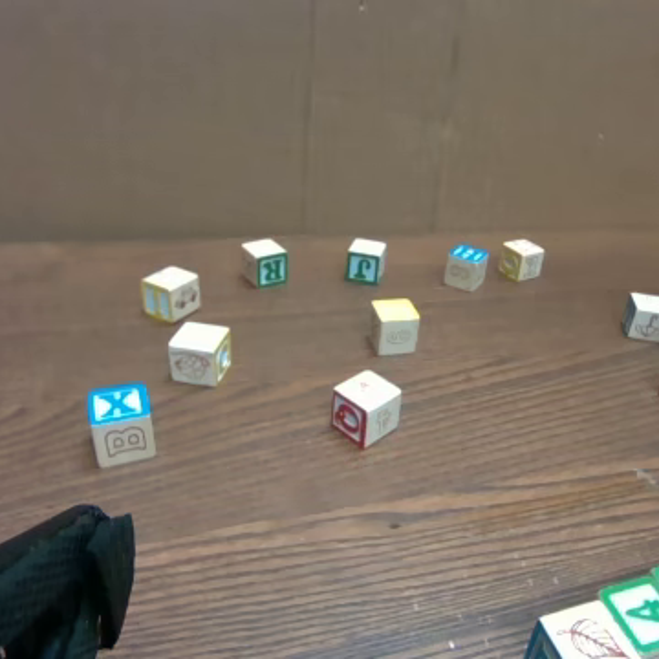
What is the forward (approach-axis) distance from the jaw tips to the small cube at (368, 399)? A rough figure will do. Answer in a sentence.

Only counting the approach direction, the small cube at (368, 399) is forward of the fingertip plane by 23 centimeters.

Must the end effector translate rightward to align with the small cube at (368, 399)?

no

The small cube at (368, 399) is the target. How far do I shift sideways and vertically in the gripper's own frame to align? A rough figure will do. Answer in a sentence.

In the end effector's frame, pointing the fingers straight at the small cube at (368, 399) calls for a shift of 2 centimeters to the left and 12 centimeters down.

